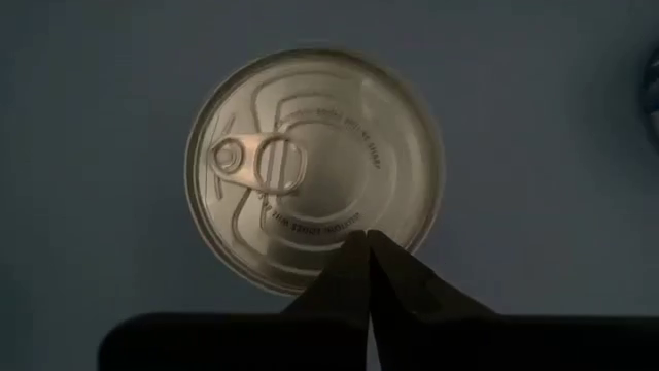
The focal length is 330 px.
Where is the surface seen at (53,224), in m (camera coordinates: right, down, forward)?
(-0.112, 0.015, 0.132)

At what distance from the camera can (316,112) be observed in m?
0.118

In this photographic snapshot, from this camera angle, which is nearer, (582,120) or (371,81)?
(371,81)

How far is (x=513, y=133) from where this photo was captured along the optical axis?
153 mm

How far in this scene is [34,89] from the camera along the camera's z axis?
13.7cm

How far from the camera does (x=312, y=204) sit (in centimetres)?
11.7

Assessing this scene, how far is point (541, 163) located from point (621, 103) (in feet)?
0.173

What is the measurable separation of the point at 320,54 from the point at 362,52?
4.0 centimetres

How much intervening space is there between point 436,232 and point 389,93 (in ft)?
0.209

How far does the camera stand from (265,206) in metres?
0.117

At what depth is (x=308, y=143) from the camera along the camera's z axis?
117mm

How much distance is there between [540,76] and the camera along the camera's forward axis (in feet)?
0.517

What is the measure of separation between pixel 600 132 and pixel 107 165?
0.727 ft

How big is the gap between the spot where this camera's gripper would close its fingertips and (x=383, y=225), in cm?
1.4

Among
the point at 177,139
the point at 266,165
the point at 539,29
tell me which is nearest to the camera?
the point at 266,165

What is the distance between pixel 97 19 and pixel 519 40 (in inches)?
7.53

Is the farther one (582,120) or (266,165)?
(582,120)

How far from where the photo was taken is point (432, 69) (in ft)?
0.503

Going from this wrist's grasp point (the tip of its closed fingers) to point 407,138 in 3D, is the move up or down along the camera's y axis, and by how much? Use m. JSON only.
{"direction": "up", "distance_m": 0.036}

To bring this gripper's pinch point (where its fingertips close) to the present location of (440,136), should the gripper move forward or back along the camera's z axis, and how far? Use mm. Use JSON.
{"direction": "forward", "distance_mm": 37}

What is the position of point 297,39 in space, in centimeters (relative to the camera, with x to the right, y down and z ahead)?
(-1.6, -6.6, 14.9)

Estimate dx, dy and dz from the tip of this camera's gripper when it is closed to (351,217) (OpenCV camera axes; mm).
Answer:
(-4, -8, 8)

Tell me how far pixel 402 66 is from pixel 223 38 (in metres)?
0.080

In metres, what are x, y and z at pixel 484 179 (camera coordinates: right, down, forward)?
(0.068, -0.003, 0.150)

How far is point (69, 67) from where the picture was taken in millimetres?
139

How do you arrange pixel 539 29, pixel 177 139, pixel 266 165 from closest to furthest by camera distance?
pixel 266 165
pixel 177 139
pixel 539 29
